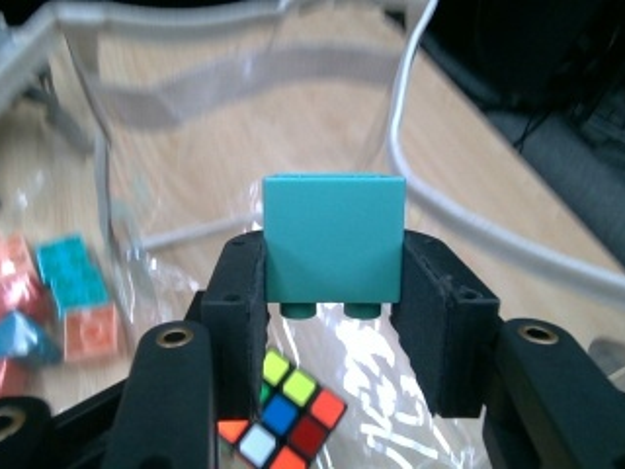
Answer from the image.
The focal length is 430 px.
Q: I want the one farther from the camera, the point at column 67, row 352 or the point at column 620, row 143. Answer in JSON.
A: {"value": "point at column 620, row 143"}
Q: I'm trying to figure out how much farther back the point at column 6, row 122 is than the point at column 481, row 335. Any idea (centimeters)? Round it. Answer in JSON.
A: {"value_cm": 30}
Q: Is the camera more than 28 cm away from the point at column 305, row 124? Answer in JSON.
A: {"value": true}
